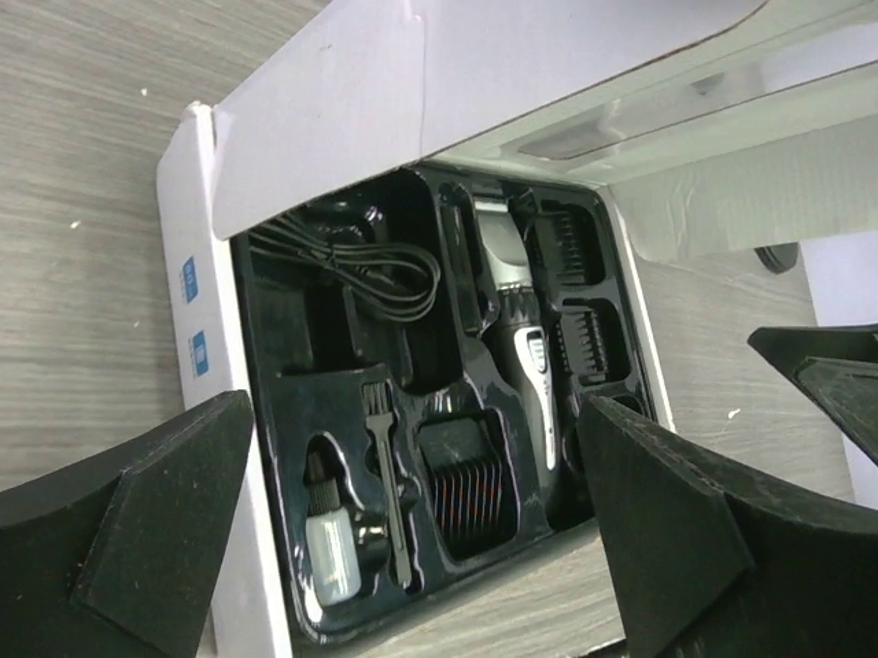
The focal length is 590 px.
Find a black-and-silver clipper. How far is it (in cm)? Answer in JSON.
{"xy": [515, 336], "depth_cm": 30.9}
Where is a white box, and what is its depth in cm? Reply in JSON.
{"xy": [575, 67], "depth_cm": 11.9}
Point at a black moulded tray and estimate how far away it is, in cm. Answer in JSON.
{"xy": [324, 350], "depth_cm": 24.4}
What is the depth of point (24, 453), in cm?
20.7
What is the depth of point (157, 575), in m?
0.096
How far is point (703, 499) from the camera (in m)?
0.084
